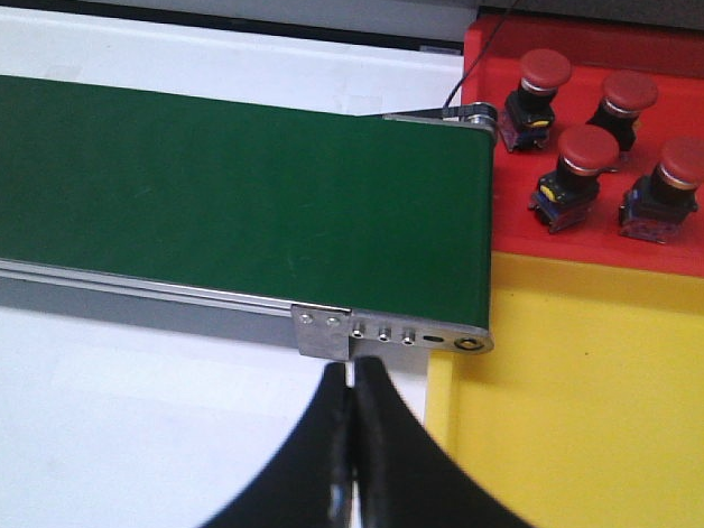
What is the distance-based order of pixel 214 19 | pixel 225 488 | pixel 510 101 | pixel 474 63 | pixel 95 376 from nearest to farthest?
1. pixel 225 488
2. pixel 95 376
3. pixel 510 101
4. pixel 474 63
5. pixel 214 19

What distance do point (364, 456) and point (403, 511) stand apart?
0.02 m

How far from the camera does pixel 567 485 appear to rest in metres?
0.32

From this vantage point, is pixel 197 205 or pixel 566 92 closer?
pixel 197 205

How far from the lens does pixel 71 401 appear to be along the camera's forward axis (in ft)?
1.15

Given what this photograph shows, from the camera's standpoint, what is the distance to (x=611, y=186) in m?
0.44

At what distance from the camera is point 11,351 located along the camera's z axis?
0.37m

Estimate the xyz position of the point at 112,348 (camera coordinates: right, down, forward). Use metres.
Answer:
(-0.159, 0.056, 0.369)

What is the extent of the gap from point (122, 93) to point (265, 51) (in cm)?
17.8

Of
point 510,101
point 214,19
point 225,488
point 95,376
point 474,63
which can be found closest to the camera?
point 225,488

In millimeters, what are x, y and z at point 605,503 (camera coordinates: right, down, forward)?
(143, 135, 318)

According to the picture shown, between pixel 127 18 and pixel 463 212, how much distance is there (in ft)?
1.38

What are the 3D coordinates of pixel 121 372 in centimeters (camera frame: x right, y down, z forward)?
(-14.9, 7.0, 36.1)

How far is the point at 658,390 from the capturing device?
351 millimetres

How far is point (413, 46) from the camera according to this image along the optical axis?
532mm

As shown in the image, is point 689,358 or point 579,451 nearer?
point 579,451

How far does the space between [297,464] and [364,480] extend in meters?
0.02

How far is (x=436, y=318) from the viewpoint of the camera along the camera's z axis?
0.30 m

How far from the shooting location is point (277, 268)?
319 millimetres

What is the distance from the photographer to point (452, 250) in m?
0.33

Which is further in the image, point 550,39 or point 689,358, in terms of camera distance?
point 550,39

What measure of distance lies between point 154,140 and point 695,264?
366 mm

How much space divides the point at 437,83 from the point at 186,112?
9.29 inches
